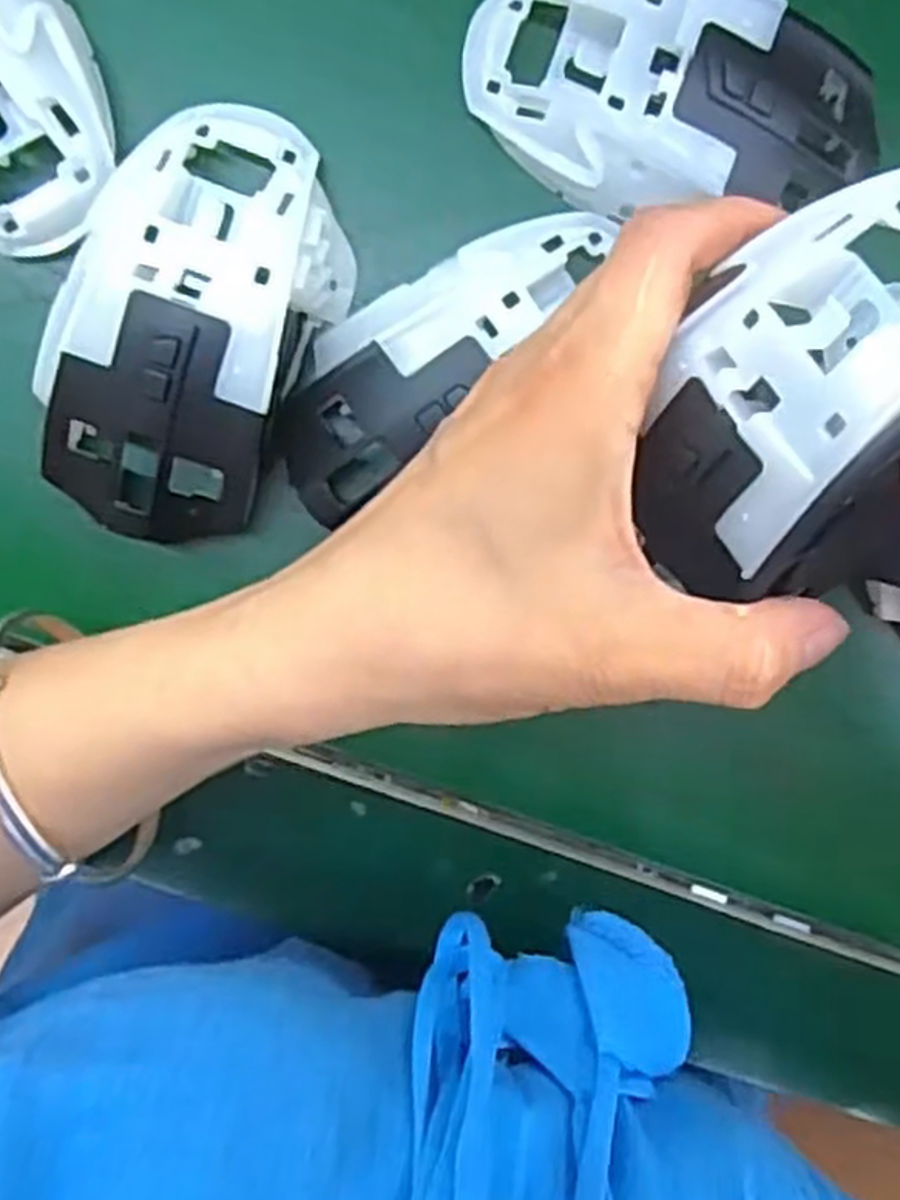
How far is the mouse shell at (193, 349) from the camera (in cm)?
27.6
